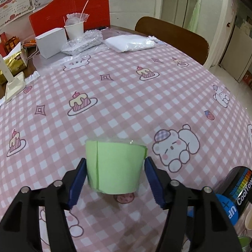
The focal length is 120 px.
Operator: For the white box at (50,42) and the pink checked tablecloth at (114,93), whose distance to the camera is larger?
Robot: white box
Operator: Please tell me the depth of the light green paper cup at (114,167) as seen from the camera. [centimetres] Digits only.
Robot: 9.0
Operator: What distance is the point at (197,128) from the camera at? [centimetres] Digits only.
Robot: 18.0
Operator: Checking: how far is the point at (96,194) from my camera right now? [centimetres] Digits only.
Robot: 12.2
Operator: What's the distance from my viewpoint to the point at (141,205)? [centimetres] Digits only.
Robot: 11.9
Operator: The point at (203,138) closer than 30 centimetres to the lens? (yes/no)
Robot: Yes
